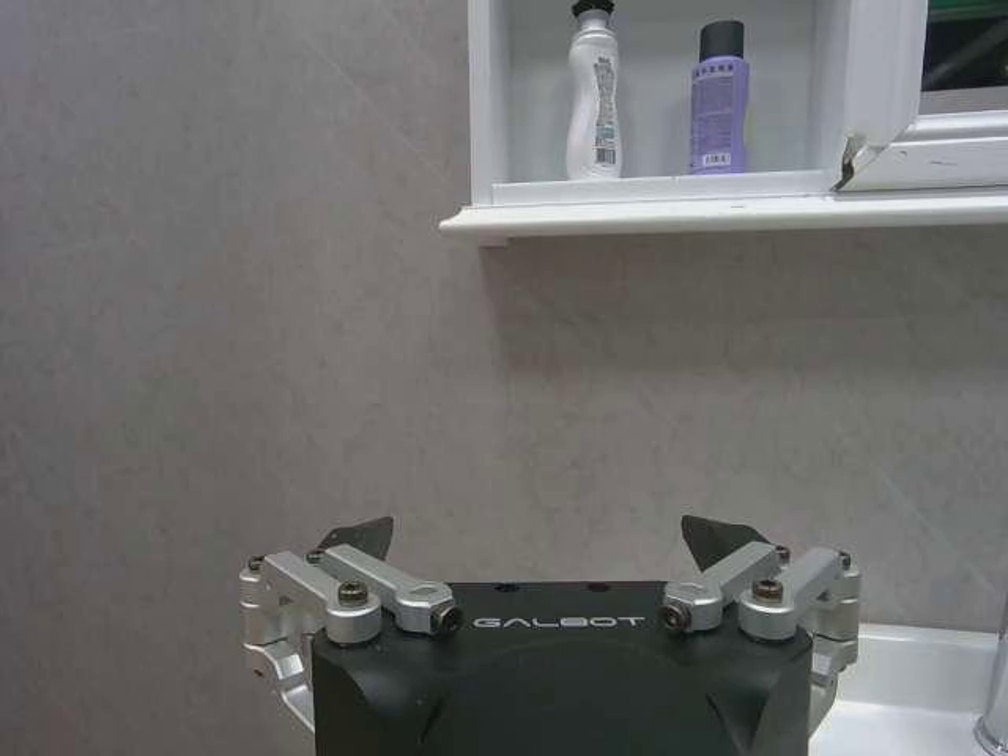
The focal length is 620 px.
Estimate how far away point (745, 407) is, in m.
0.570
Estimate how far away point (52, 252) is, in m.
0.682
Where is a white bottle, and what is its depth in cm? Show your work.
Location: (594, 95)
Edges: (572, 90), (616, 90)
Size in pixels = 616 - 572 = 44 px
Real size ≈ 3.5 cm
Distance = focal length * real size / size in pixels = 620 * 3.5 / 44 = 49.3 cm
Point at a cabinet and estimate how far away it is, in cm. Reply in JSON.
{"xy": [662, 213], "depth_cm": 44.8}
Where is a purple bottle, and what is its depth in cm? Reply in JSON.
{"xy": [720, 98], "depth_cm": 47.1}
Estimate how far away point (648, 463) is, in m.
0.596
